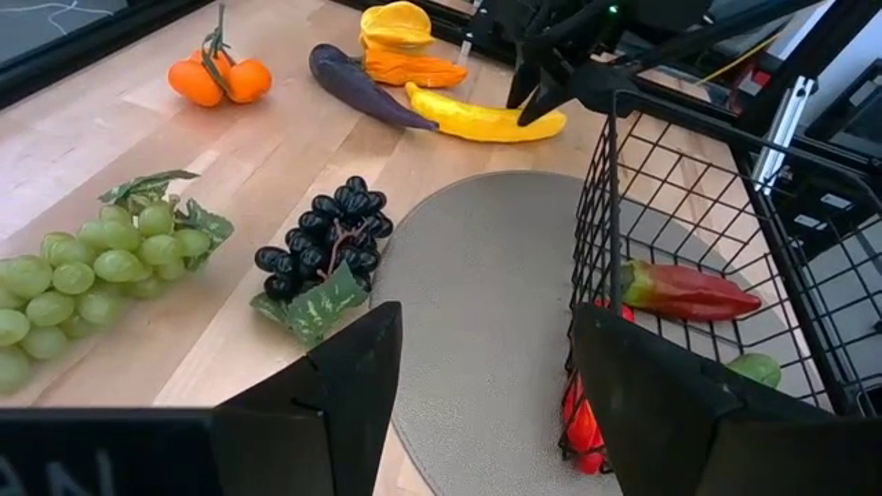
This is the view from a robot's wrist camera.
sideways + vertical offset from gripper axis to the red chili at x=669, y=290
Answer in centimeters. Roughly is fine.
You'd move 17 centimeters to the right and 9 centimeters down.

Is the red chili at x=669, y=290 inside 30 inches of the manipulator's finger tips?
Yes.

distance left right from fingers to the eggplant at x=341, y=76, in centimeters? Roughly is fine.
I'd say 12 centimeters to the left.

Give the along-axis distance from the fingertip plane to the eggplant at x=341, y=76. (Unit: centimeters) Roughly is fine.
Around 39 centimeters forward.

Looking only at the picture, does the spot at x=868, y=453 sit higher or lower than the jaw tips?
In the picture, the spot at x=868, y=453 appears lower than the jaw tips.

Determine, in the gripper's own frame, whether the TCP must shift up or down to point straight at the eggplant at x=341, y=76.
For pointing at the eggplant at x=341, y=76, the required vertical shift in the gripper frame is up.

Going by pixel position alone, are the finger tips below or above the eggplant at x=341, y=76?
In the photo, the finger tips are below the eggplant at x=341, y=76.

